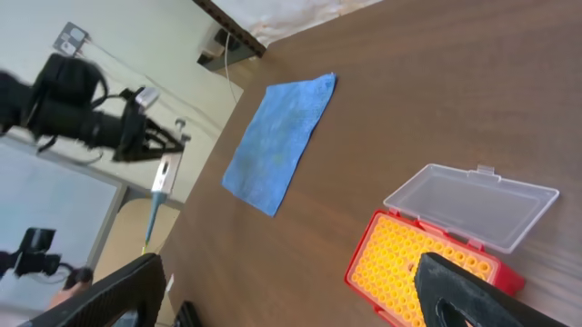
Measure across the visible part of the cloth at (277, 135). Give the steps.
True span ≈ 30.1 cm
Opposite edges: (246, 202), (303, 81)
Span in the image = √((303 - 246)² + (202 - 81)²) = 134 px
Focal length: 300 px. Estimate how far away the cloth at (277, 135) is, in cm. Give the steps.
Distance from the camera = focal length × true span / span in the image = 300 × 30.1 / 134 = 67.4 cm
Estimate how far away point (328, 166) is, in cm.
49.4
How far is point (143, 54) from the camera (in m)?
1.463
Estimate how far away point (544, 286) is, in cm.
23.2
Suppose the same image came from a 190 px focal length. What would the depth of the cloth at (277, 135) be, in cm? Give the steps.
Distance from the camera = focal length × true span / span in the image = 190 × 30.1 / 134 = 42.7 cm
